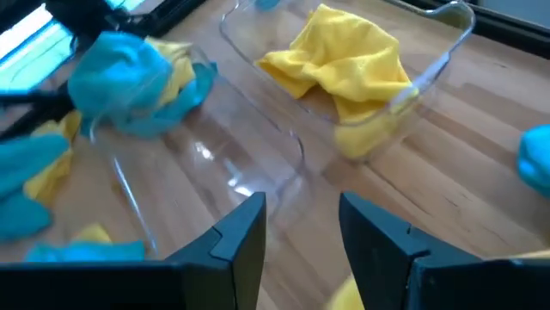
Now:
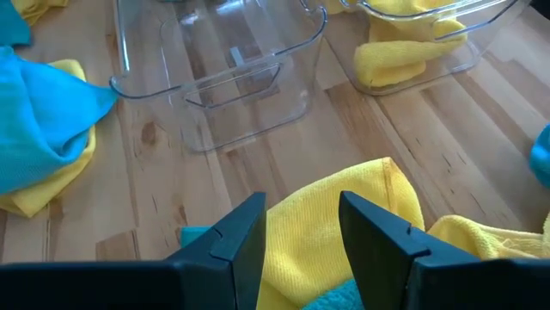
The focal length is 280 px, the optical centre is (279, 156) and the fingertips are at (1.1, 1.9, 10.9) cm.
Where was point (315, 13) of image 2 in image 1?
[291, 135]
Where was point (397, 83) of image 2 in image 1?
[379, 143]
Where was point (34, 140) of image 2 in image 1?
out of view
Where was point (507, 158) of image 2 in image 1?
[500, 179]
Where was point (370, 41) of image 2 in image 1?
[344, 123]
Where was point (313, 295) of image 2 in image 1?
out of view
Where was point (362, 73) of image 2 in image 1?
[347, 151]
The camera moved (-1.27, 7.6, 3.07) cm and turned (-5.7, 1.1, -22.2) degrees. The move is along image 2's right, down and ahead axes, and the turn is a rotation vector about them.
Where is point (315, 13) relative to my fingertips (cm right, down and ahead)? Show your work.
Match in image 1: (291, 135)
Lens distortion: small
Without the rotation = (291, 135) rotated by (5.7, -1.1, 22.2) degrees = (298, 113)
Parallax in y = 113 - 13 = 100 px
Pixels from centre = 113 - 156 = -43 px
Depth = (focal length × move down - pixels from centre × move ahead) / parallax = (280 × 7.6 - (-43) × 3.07) / 100 = (2128 - (-132.01)) / 100 = 2260.01 / 100 = 22.6 cm
Right of the camera = (x - centre x) × depth / focal length = (315 - 279) × 22.6 / 280 = 2.9 cm
Down from the camera = (y - centre y) × depth / focal length = (13 - 156) × 22.6 / 280 = -11.5 cm
From the fingertips = (right, down, depth) - fingertips = (2.9, -11.5, 22.6) - (1.1, 1.9, 10.9) = (1.8, -13.4, 11.7) cm
Would closing now pinch that exact spot? no
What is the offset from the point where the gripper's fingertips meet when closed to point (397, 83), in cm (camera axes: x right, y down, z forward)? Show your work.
Match in image 1: (379, 143)
Lens distortion: small
Without the rotation = (379, 143) rotated by (5.7, -1.1, 22.2) degrees = (376, 154)
Parallax in y = 154 - 83 = 71 px
Pixels from centre = 154 - 156 = -2 px
Depth = (focal length × move down - pixels from centre × move ahead) / parallax = (280 × 7.6 - (-2) × 3.07) / 71 = (2128 - (-6.14)) / 71 = 2134.14 / 71 = 30.1 cm
Right of the camera = (x - centre x) × depth / focal length = (397 - 279) × 30.1 / 280 = 12.7 cm
Down from the camera = (y - centre y) × depth / focal length = (83 - 156) × 30.1 / 280 = -7.8 cm
From the fingertips = (right, down, depth) - fingertips = (12.7, -7.8, 30.1) - (1.1, 1.9, 10.9) = (11.6, -9.7, 19.2) cm
Would closing now pinch that exact spot? no
